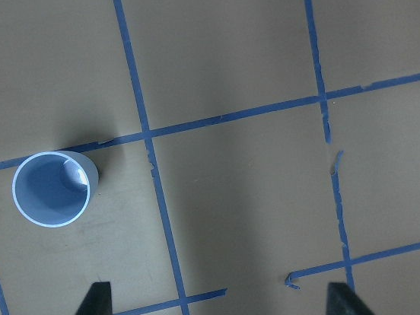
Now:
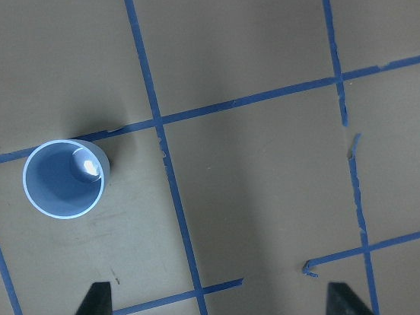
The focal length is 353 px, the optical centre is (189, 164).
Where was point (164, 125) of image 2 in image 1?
[153, 139]
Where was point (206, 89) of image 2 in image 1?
[194, 104]
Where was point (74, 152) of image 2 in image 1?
[64, 163]
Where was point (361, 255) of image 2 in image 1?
[343, 268]
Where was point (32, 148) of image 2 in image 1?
[23, 158]
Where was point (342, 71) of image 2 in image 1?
[326, 91]
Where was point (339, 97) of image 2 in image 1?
[323, 115]
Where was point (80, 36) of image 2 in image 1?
[74, 51]
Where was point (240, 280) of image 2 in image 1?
[224, 290]
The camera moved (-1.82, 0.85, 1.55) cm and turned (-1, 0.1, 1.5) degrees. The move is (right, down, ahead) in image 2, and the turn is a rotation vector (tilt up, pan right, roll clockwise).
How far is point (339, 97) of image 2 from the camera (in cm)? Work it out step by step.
Match in image 1: (323, 115)
Lens distortion: small
With the camera's turn undone = (323, 115) rotated by (1, -0.1, -1.5) degrees = (321, 105)
Disparity in x = 321 − 339 = -18 px
Pixels from centre = 321 − 189 = 132 px
Depth = (focal length × move right − pixels from centre × move ahead) / disparity = (353 × (-1.82) − 132 × 1.55) / (-18) = (-642.46 − 204.6) / (-18) = -847.06 / (-18) = 47.1 cm
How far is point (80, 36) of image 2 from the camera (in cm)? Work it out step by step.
Match in image 1: (74, 51)
Lens distortion: small
With the camera's turn undone = (74, 51) rotated by (1, -0.1, -1.5) degrees = (70, 47)
Disparity in y = 47 − 36 = 11 px
Pixels from centre = 47 − 164 = -117 px
Depth = (focal length × move down − pixels from centre × move ahead) / disparity = (353 × 0.85 − (-117) × 1.55) / 11 = (300.05 − (-181.35)) / 11 = 481.4 / 11 = 43.8 cm
